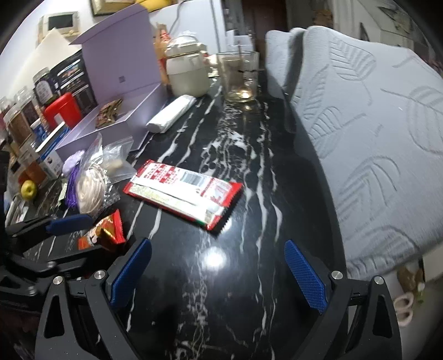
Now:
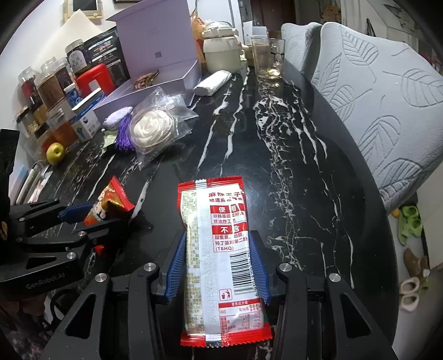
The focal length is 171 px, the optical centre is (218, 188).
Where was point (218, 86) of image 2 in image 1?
[172, 121]
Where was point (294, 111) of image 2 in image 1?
[253, 156]
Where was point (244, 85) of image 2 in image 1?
[205, 114]
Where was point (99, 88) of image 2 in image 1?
[63, 122]
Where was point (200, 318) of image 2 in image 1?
out of view
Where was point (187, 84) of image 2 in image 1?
[135, 123]
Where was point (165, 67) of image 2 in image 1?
[128, 93]
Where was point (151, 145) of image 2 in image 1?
[85, 212]
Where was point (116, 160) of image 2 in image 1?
[69, 215]
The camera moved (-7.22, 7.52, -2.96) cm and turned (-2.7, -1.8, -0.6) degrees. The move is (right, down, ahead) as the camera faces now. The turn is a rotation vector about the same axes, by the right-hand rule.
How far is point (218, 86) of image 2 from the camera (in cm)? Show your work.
Same point in image 1: (172, 121)
Lens distortion: too large to triangulate
Depth ≈ 31.4 cm
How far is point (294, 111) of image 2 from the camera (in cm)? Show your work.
Same point in image 1: (253, 156)
Lens distortion: too large to triangulate
Depth ≈ 23.8 cm
